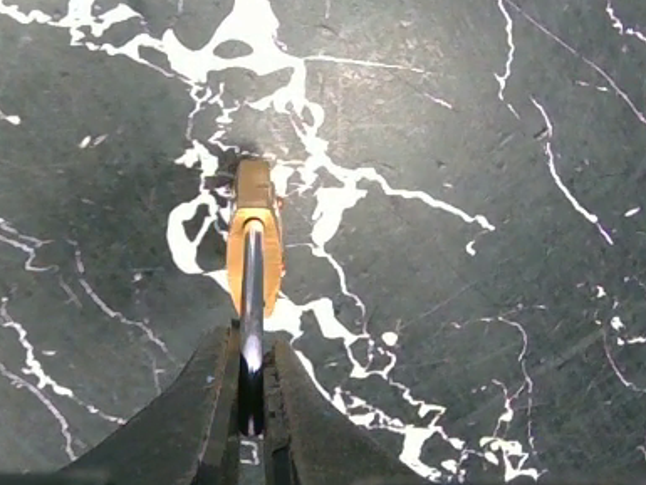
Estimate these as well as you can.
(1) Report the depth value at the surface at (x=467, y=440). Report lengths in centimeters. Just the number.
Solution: 23.6
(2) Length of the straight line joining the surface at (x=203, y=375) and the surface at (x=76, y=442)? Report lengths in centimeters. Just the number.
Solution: 11.4
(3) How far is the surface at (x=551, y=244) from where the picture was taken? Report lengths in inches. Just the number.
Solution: 8.6
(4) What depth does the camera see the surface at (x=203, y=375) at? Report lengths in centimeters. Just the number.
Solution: 11.2
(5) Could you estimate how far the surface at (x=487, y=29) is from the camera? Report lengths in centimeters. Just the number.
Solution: 19.1
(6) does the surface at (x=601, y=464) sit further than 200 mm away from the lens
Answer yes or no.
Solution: Yes
